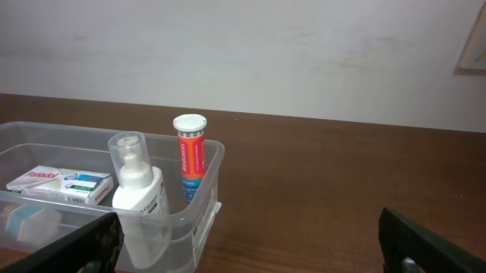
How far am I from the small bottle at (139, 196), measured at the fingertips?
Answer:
approximately 159 mm
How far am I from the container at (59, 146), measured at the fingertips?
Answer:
approximately 362 mm
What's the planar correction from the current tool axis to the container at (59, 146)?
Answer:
left by 260 mm; down by 88 mm
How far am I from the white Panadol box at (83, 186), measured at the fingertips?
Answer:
approximately 314 mm
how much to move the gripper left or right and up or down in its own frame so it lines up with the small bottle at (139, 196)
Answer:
left by 93 mm; down by 72 mm
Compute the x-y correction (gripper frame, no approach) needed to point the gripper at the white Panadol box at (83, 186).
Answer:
left by 211 mm; down by 127 mm
